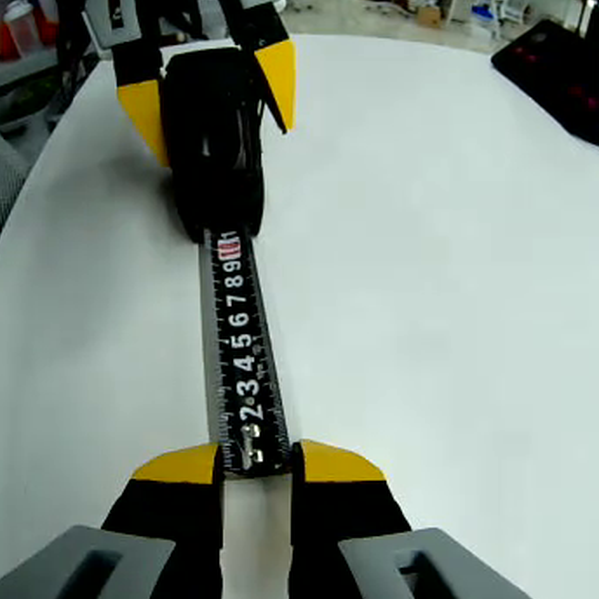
Query: Could you tell me the width of the tape measure at 251,436, in millimeters?
Result: ~26 mm
Query: Depth estimate for the tape measure at 251,436, please. I need it in millimeters.
Result: ~117 mm
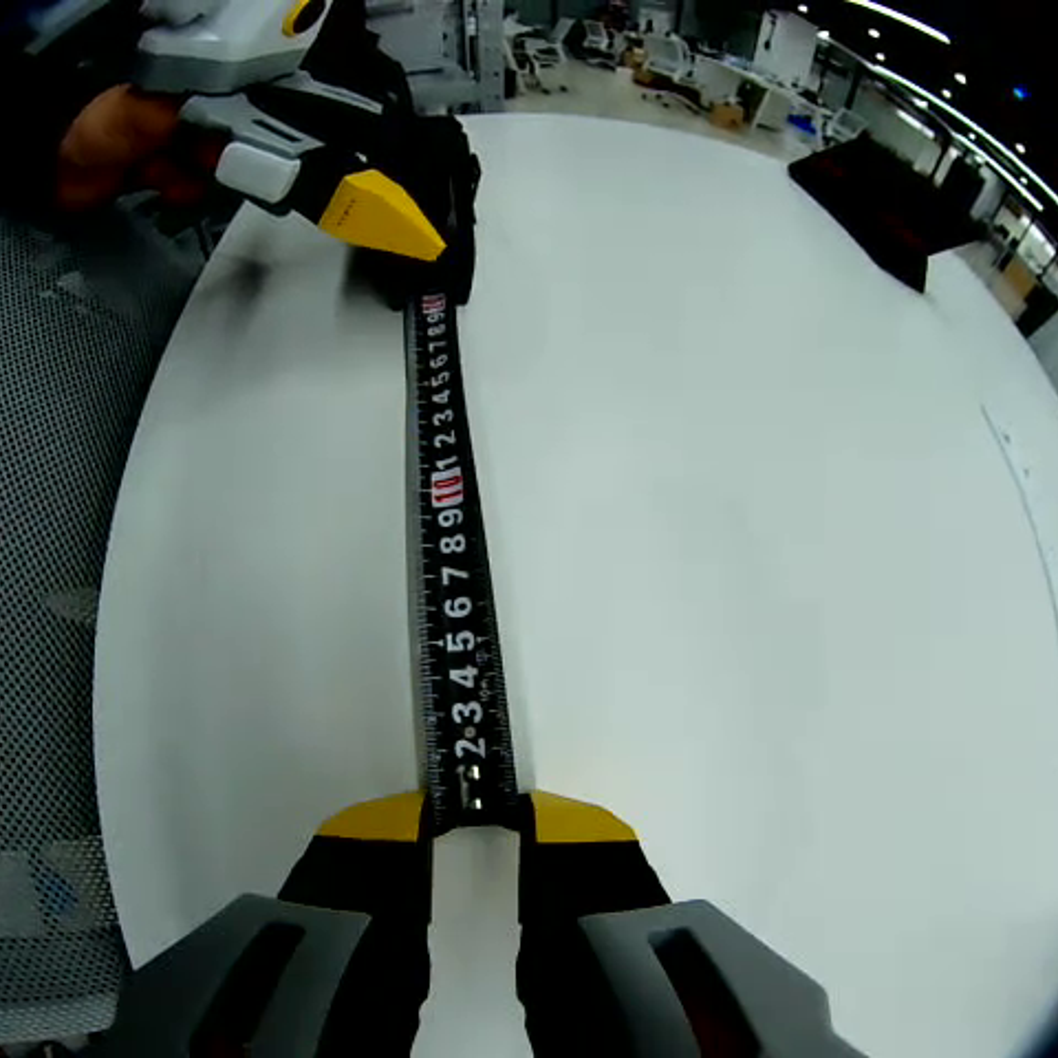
Query: Could you tell me the width of the black tape measure at 468,761, in millimeters?
Result: ~21 mm
Query: Depth estimate for the black tape measure at 468,761, please. I need it in millimeters.
Result: ~110 mm
